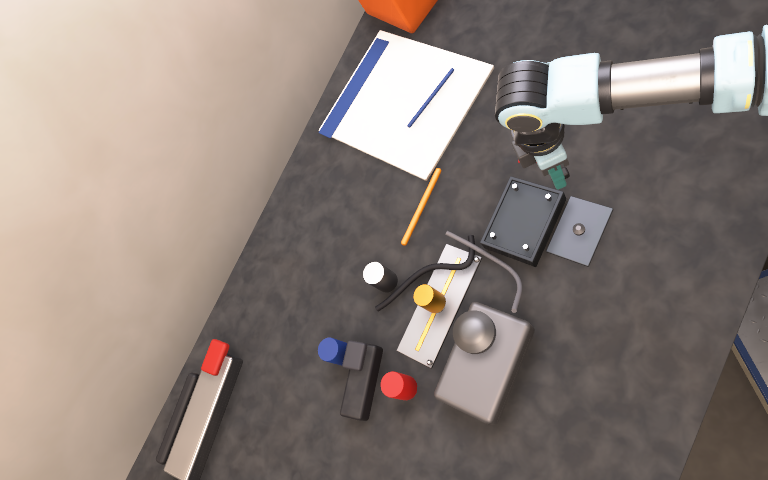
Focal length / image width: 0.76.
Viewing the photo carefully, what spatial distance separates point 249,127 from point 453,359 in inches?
46.02

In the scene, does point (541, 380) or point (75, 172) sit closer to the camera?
point (541, 380)

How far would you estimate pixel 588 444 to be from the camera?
106.9 centimetres

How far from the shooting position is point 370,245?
54.67 inches

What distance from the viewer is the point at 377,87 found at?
1.512m

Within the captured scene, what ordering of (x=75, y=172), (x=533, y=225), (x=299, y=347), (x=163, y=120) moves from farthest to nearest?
(x=163, y=120) → (x=75, y=172) → (x=299, y=347) → (x=533, y=225)

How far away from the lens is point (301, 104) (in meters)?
2.132

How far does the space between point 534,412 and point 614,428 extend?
0.143 meters

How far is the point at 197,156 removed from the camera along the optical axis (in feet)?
5.995

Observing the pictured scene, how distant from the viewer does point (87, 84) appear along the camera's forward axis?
58.08 inches

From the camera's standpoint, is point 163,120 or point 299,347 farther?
point 163,120

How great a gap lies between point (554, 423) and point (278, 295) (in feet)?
2.328

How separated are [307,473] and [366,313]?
36.8 centimetres

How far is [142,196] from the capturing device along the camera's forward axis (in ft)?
5.619

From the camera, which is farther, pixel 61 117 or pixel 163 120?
pixel 163 120

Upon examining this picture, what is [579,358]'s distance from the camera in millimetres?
1120

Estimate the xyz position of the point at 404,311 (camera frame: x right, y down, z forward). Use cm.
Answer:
(4.5, 15.8, 130.0)

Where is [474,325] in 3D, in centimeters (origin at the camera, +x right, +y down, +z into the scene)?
(17.5, 16.5, 113.2)

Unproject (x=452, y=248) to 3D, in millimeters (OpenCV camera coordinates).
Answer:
(151, 19, 1293)

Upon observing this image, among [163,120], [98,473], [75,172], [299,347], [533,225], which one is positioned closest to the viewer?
[533,225]

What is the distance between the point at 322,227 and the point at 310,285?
14.9cm

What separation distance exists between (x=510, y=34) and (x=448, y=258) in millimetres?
571

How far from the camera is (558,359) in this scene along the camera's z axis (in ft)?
3.725
